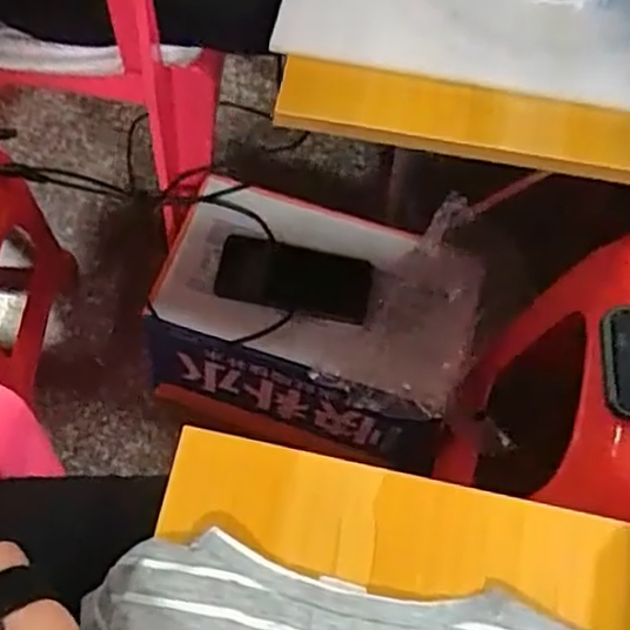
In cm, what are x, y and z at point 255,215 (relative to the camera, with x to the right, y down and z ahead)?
(-7.0, -11.2, 94.3)

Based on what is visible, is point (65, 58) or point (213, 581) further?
point (65, 58)

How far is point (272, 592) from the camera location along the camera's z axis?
0.400 metres

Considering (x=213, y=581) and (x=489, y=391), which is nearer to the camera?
(x=213, y=581)

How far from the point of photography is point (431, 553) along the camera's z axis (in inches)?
16.79

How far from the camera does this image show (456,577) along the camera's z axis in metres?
0.423

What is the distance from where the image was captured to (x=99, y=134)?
123.0cm

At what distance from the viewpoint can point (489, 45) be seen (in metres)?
0.649

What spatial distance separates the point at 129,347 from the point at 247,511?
640 millimetres

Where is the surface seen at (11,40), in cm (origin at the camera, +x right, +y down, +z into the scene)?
(-30.7, -27.6, 81.4)

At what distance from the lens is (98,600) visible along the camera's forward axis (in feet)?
1.359

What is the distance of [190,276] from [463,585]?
54.9 cm

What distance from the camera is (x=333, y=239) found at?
3.084 ft

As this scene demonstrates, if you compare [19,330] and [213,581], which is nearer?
[213,581]

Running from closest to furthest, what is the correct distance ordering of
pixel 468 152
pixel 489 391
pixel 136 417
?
pixel 468 152 → pixel 489 391 → pixel 136 417

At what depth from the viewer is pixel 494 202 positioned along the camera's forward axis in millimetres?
964

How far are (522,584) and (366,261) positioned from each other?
546 mm

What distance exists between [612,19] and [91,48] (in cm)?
47.2

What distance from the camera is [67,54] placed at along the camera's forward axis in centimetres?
82.5

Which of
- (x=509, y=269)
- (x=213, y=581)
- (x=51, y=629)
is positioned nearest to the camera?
(x=51, y=629)

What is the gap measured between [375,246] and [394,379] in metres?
0.166

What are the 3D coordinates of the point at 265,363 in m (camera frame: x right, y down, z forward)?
(-0.054, 0.052, 0.859)

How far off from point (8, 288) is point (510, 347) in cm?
68.7
